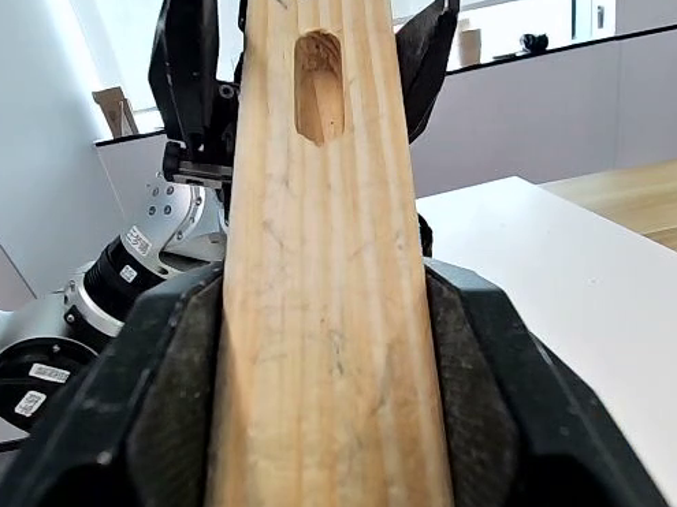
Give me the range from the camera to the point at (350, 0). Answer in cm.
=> Somewhere near 12.2 centimeters.
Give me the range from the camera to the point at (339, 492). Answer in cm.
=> Somewhere near 6.6 centimeters.
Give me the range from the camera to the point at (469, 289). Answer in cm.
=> Somewhere near 7.4 centimeters.
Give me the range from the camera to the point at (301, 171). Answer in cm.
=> Somewhere near 9.5 centimeters.
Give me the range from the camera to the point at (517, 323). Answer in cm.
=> Somewhere near 6.6 centimeters.
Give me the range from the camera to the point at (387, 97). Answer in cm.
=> Somewhere near 10.7 centimeters.
